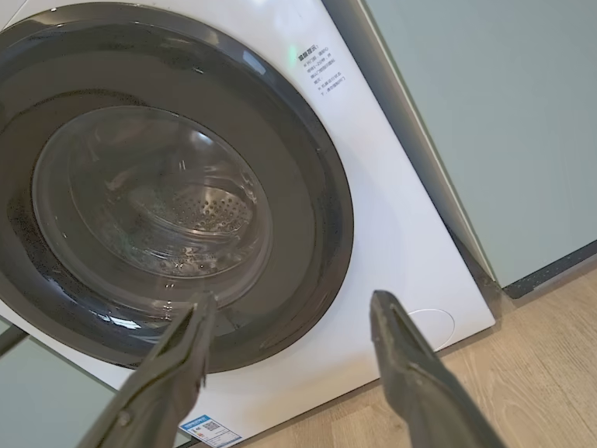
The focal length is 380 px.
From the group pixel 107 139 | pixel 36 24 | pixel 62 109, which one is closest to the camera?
pixel 36 24

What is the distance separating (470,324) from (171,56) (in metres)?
0.575

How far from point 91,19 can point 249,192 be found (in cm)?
23.8

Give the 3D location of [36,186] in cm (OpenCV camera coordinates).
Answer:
(-31.5, -4.5, 44.8)

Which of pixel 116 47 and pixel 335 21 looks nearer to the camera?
pixel 116 47

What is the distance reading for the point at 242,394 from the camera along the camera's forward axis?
667 millimetres

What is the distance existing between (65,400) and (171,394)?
0.765 m

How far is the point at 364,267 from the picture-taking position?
54.0cm

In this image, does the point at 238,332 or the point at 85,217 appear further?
the point at 238,332

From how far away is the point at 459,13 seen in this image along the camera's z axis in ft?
1.362

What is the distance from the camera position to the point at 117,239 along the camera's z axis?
513 millimetres

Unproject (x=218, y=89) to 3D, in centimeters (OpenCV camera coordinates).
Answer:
(-8.1, -13.5, 38.8)

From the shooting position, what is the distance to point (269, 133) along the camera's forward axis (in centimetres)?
40.8

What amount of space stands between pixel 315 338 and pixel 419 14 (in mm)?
456

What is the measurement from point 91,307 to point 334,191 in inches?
15.23

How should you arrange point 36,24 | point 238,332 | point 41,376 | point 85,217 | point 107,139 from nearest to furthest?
point 36,24
point 107,139
point 85,217
point 238,332
point 41,376

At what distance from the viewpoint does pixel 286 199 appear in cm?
45.0

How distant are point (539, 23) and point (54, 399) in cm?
92.0

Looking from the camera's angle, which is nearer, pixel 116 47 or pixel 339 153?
pixel 116 47

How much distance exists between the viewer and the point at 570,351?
21.94 inches

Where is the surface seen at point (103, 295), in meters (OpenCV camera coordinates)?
(-0.282, 0.103, 0.539)

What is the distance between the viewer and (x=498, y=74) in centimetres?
44.8

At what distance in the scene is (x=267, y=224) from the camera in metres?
0.490
